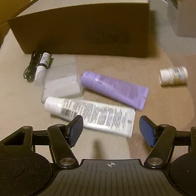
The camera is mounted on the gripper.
What's the white tube at (91, 115)'s width? Use centimeters. Just the number.
4.1

The white tube at (91, 115) is how far from the camera? Use centimeters. Just the number.
21.4

